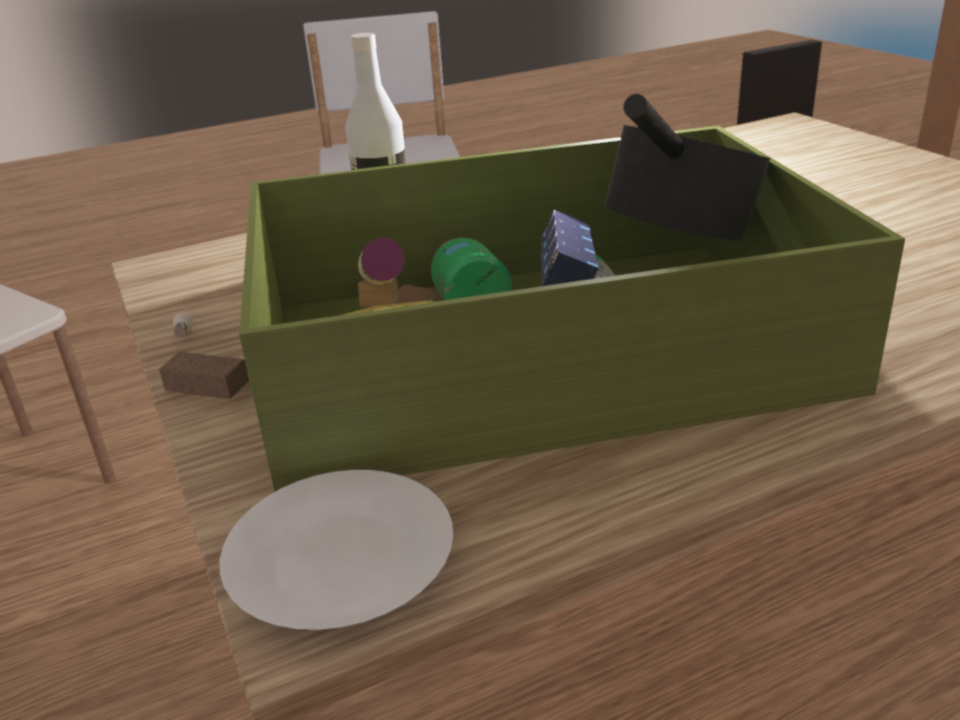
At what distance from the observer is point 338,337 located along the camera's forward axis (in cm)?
74.6

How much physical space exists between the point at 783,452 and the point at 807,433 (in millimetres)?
42

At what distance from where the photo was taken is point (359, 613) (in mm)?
661

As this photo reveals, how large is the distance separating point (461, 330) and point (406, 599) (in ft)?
0.765

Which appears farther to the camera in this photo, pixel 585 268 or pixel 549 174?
pixel 549 174

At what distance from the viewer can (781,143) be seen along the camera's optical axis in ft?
5.307

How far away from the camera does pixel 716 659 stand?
5.259 feet

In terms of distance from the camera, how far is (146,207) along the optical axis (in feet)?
12.871

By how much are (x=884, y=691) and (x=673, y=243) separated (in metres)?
0.901

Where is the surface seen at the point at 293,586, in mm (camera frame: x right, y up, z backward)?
(-148, -180, -705)

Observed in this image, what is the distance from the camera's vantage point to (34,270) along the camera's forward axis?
11.075 feet

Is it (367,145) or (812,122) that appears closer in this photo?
(367,145)

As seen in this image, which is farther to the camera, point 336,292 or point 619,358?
point 336,292

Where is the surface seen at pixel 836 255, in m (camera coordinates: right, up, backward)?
(0.324, 0.095, -0.805)

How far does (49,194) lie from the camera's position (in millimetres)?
4166

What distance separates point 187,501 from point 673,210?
0.580 meters

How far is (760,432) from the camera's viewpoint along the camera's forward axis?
0.853 m
